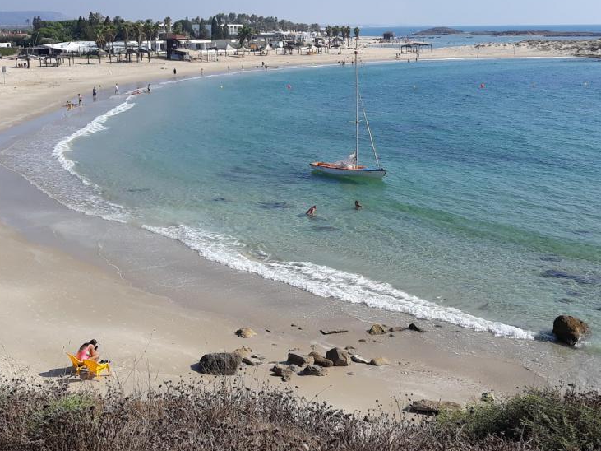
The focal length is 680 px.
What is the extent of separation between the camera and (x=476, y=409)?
11.2m

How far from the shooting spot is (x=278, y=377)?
15.1 m

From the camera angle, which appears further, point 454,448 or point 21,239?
point 21,239

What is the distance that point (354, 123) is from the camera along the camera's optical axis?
5608cm

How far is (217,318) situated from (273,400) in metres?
9.42

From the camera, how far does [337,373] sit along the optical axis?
15.5 metres

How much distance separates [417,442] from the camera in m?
7.75

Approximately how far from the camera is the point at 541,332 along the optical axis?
17.7 m

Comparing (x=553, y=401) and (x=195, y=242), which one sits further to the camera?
(x=195, y=242)

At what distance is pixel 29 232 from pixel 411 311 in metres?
15.1

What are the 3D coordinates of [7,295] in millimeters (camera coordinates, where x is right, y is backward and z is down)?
(-8237, -19794, 1994)

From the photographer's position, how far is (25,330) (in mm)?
17576

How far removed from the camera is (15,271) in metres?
21.8

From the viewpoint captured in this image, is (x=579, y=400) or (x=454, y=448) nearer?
(x=454, y=448)

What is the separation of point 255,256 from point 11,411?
1597 cm

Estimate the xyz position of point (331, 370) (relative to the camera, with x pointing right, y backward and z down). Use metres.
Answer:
(0.72, -15.57, 3.32)

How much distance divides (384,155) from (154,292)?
2588 centimetres

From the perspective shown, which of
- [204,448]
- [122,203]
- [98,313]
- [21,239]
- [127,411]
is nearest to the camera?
[204,448]

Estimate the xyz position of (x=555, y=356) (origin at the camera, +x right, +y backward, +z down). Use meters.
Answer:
(6.29, -16.52, 3.24)

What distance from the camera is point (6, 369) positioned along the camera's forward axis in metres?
15.3

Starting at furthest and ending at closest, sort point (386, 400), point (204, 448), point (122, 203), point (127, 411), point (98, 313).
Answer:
point (122, 203) → point (98, 313) → point (386, 400) → point (127, 411) → point (204, 448)

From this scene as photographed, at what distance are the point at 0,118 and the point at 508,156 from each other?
38724 millimetres

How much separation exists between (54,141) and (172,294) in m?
29.8
